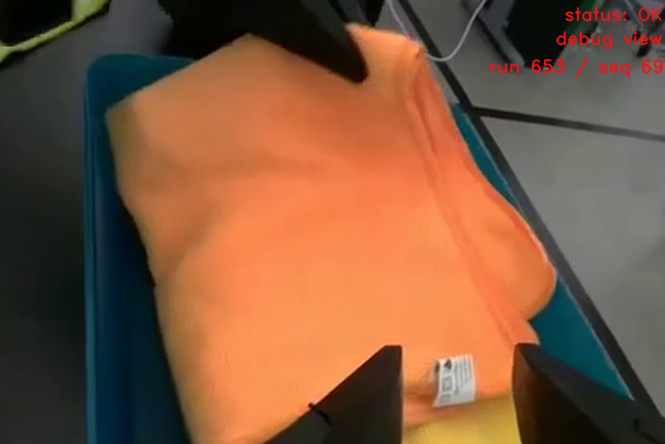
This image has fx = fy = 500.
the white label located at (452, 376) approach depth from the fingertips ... 8.8 centimetres
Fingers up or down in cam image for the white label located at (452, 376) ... down
